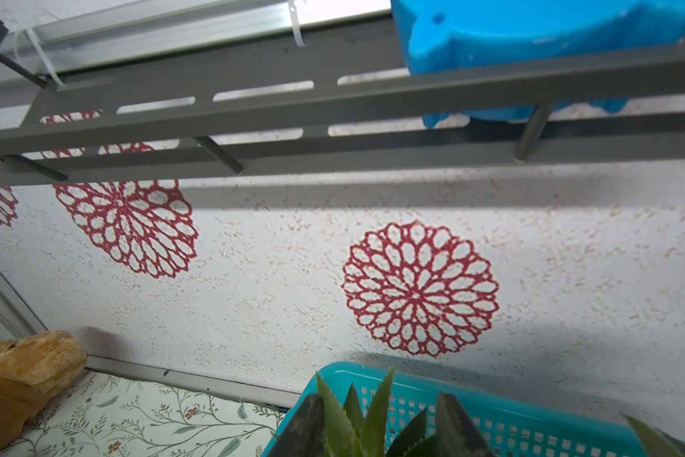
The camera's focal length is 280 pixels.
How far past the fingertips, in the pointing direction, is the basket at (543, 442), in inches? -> About 3.8 inches
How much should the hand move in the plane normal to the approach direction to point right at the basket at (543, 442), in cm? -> Right 14.5 centimeters, then down 17.2 centimeters
